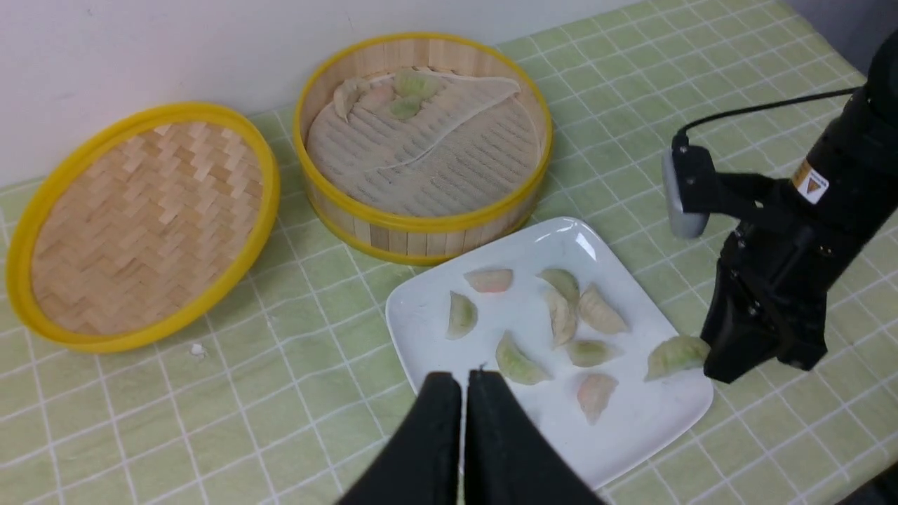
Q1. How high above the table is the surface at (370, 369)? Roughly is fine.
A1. Approximately 0 cm.

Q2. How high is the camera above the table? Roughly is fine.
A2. Approximately 53 cm.

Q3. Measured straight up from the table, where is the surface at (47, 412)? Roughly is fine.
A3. Approximately 0 cm.

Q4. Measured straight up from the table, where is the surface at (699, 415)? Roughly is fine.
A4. Approximately 2 cm.

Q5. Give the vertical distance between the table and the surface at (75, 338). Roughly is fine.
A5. Approximately 3 cm.

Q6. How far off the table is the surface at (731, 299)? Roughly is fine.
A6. Approximately 16 cm.

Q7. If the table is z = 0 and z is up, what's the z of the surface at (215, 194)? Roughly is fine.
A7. Approximately 4 cm.

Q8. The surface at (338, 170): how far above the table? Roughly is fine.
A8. Approximately 3 cm.

